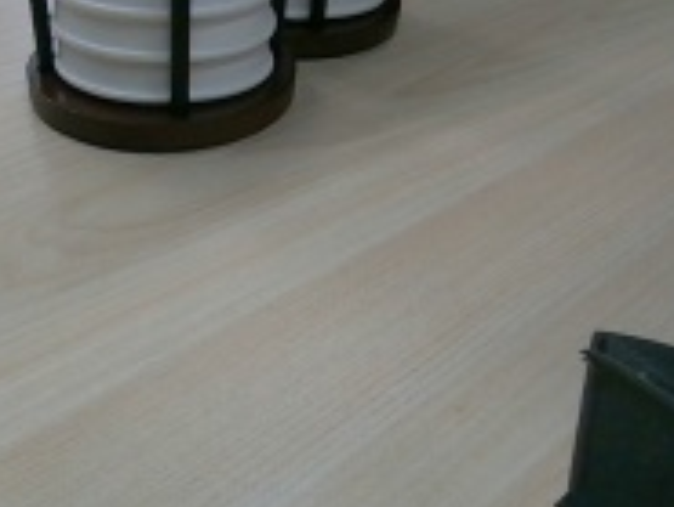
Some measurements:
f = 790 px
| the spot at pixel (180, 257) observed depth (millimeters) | 235 |
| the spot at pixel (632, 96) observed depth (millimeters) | 357 |
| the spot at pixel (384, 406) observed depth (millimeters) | 197 |
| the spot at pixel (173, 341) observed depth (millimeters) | 206 |
